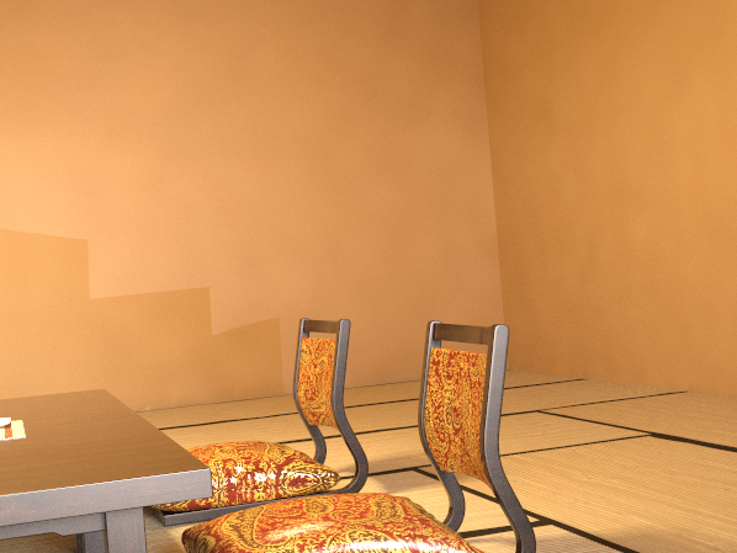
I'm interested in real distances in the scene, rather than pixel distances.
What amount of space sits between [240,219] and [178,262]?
18.1 inches

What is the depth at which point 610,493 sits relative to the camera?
10.2 ft

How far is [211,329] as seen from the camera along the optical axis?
650 centimetres

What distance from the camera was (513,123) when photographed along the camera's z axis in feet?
22.2

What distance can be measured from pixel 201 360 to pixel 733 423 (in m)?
3.29

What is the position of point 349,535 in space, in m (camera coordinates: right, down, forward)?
(-0.04, 0.52, 2.18)

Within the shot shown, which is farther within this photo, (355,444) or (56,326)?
(56,326)

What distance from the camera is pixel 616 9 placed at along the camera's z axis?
5.60 meters

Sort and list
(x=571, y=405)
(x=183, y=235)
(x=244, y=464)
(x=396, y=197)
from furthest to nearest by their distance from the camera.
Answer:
(x=396, y=197)
(x=183, y=235)
(x=571, y=405)
(x=244, y=464)

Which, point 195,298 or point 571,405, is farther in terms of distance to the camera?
point 195,298

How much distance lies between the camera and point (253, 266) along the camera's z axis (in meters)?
6.59

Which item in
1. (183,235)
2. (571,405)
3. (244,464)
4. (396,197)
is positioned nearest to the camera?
(244,464)

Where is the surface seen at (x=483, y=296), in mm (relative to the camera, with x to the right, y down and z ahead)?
(743, 127, 7073)

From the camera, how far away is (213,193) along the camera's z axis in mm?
6525

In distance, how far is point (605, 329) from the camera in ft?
19.5

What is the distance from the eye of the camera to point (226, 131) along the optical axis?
656 cm

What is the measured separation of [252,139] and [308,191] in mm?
468

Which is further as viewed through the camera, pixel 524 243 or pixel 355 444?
pixel 524 243

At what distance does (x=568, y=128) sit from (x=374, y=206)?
135 centimetres

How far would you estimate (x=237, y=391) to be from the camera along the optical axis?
653cm

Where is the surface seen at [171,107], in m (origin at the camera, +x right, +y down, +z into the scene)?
(-1.17, -1.00, 6.46)

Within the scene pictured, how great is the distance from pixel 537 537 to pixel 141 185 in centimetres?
427

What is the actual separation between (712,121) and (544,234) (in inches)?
67.4
